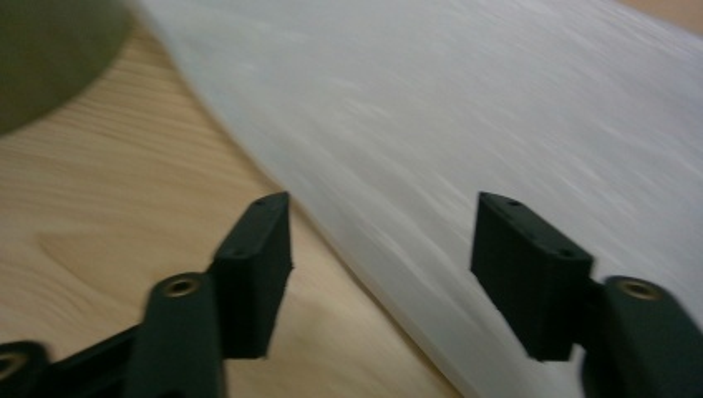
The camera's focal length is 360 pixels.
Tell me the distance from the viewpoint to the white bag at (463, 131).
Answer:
16.6cm
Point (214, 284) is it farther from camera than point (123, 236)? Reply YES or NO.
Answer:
NO
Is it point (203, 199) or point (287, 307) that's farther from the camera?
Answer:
point (203, 199)
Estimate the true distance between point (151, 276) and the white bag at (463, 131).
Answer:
14.2cm
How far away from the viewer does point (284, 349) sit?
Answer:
11.8cm
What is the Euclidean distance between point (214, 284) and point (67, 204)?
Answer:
12.6cm
